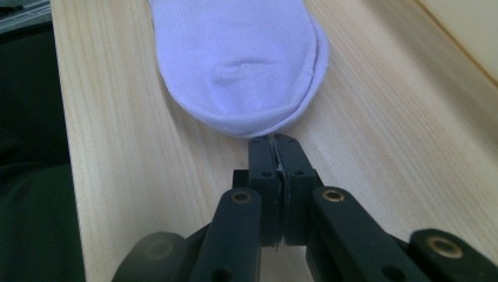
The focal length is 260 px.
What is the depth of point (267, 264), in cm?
10.0
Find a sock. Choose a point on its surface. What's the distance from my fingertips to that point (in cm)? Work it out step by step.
Where the fingertips would meet: pixel (268, 155), depth ≈ 11.2 cm
Sock: pixel (242, 48), depth ≈ 13.0 cm
Ahead = object depth − fingertip depth = 13.0 − 11.2 = 1.8 cm
Right of the fingertips ≈ -1.2 cm
Down from the fingertips ≈ -5.3 cm
Straight-line distance = √(ahead² + right² + down²) = √(1.8² + (-1.2)² + (-5.3)²) = 5.7 cm
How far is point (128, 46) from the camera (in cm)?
14.8
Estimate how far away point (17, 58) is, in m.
0.280
